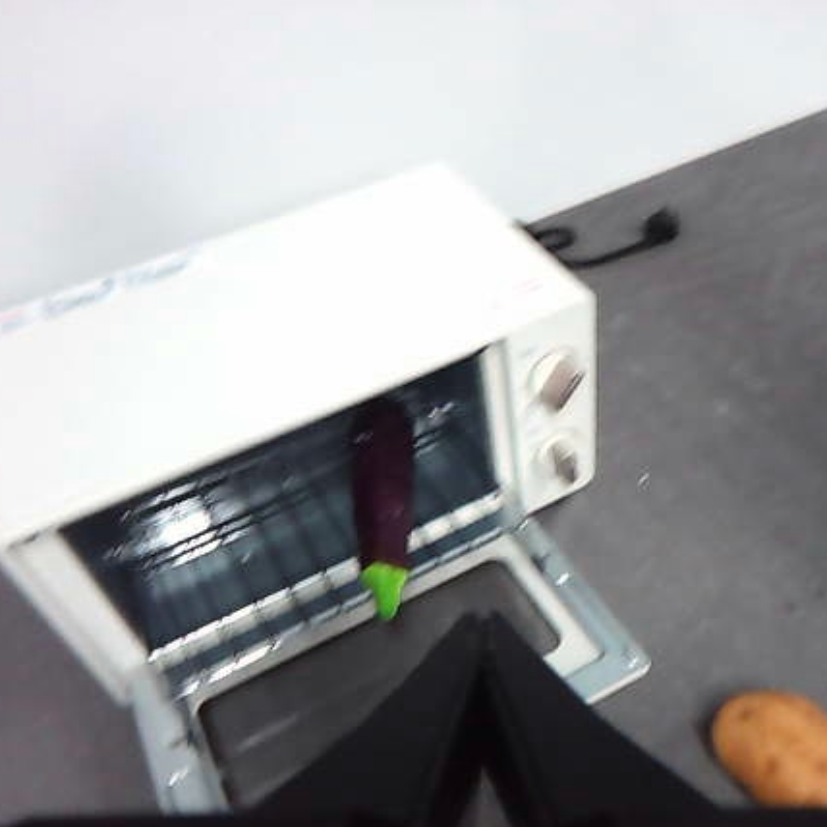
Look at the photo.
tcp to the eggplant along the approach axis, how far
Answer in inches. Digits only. 16.6
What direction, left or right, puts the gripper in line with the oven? left
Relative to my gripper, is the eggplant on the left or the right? left
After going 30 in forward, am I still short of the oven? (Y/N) N
